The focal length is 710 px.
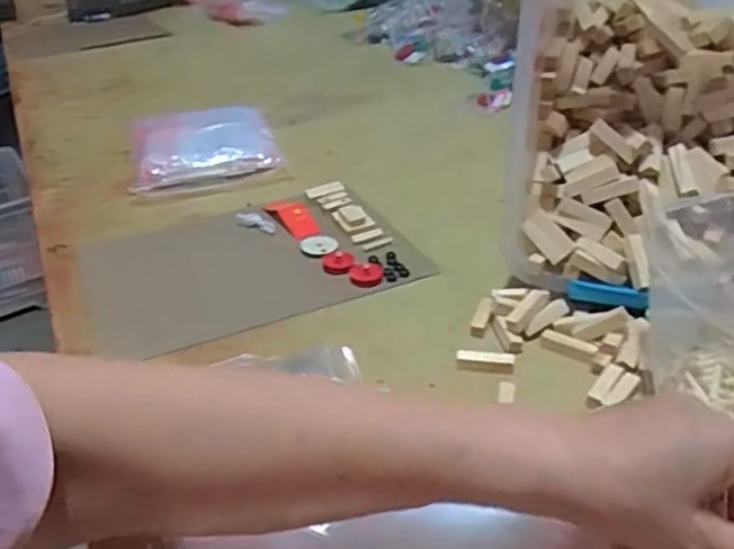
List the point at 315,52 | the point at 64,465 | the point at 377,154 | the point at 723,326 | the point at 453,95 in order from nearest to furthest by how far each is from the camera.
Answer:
the point at 64,465 → the point at 723,326 → the point at 377,154 → the point at 453,95 → the point at 315,52

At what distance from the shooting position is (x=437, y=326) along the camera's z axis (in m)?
0.556

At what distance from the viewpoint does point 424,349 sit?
21.11 inches

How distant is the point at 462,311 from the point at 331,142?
0.417 meters

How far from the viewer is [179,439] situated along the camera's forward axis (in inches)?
11.85

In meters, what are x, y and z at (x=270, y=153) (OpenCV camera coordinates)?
(-0.113, -0.142, 0.837)

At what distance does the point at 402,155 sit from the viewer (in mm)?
872

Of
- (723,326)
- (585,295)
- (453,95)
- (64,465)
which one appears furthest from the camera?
(453,95)

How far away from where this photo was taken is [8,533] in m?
0.270

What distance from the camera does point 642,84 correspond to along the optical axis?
22.07 inches

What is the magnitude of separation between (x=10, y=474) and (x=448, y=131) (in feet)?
2.439

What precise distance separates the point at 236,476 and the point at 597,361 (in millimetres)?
297

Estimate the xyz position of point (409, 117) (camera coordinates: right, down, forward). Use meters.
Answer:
(0.057, -0.212, 0.964)

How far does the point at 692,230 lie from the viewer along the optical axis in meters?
0.522

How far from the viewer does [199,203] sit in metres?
0.791

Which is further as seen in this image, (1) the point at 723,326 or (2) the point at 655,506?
(1) the point at 723,326

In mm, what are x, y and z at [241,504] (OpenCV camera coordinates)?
(-54, 99, 308)

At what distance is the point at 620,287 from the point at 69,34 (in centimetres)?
140.7

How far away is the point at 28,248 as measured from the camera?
6.365 ft

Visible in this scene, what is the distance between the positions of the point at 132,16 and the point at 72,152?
88.6 centimetres

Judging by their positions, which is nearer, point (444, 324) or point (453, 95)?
point (444, 324)

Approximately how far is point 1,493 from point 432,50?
1100 millimetres

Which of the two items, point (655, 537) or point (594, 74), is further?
point (594, 74)
